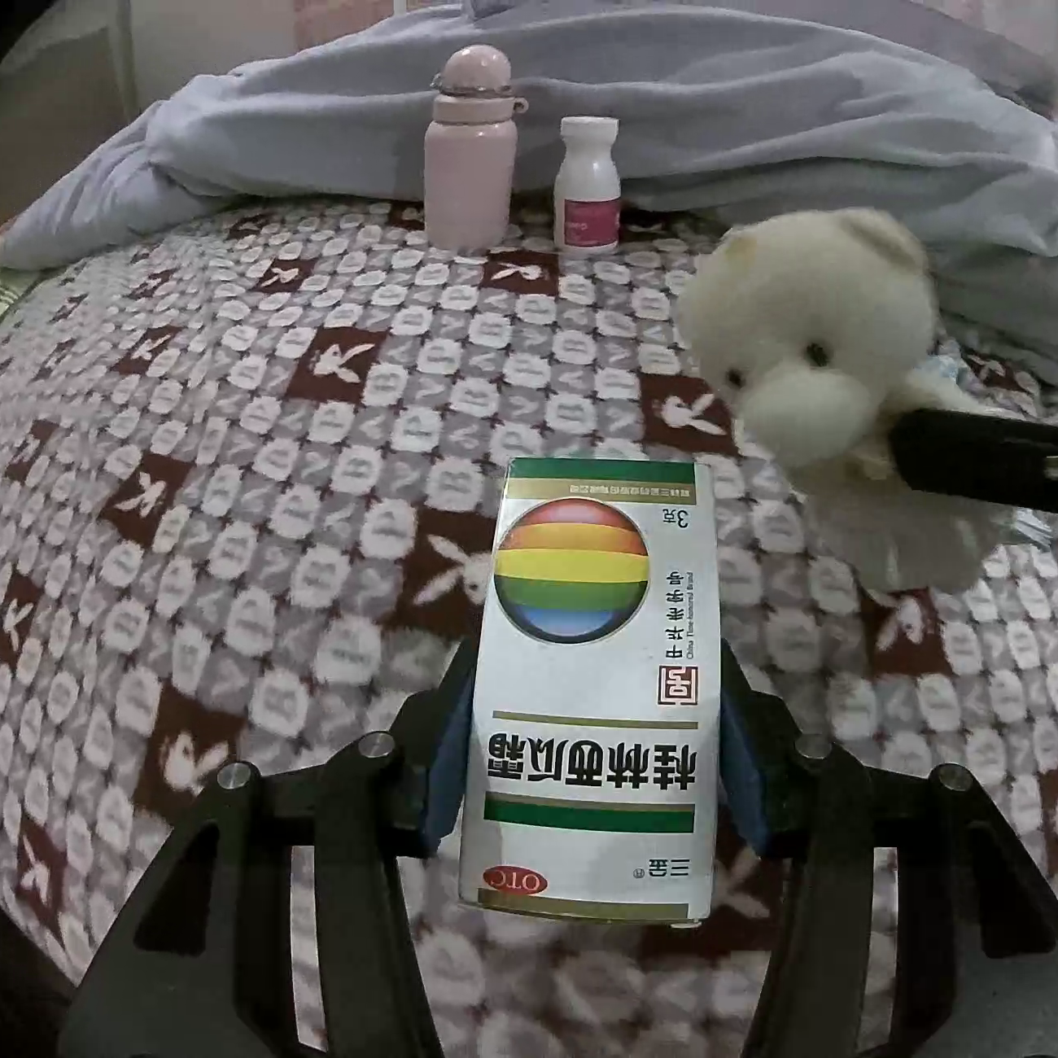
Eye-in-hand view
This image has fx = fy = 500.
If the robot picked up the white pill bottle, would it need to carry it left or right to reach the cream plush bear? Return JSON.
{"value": "right"}
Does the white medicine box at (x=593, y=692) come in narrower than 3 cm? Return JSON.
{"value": false}
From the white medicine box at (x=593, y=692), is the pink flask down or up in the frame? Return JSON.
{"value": "up"}
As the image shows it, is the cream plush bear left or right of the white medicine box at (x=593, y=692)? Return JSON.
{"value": "right"}
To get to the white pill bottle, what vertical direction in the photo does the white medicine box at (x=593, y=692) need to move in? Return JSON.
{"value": "up"}
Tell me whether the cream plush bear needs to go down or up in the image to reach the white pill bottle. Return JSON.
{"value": "up"}
